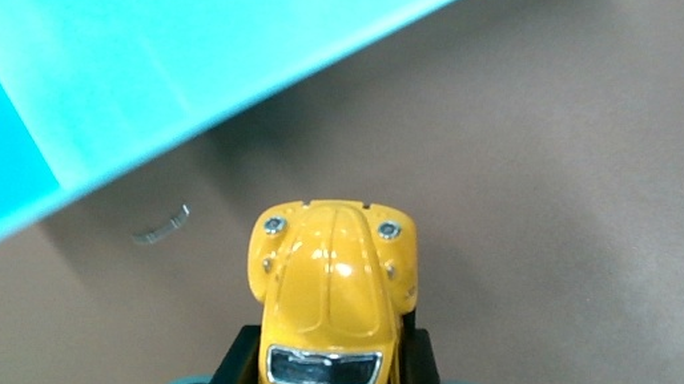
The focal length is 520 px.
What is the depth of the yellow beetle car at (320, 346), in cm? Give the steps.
Physical span ~ 3.7 cm
Endpoints: (260, 346), (399, 346)
Span in the image = 399 - 260 = 139 px
Depth = focal length * physical span / span in the image = 520 * 3.7 / 139 = 13.8 cm
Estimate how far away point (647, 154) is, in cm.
24.8
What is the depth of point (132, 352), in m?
0.322
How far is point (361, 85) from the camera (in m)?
0.261
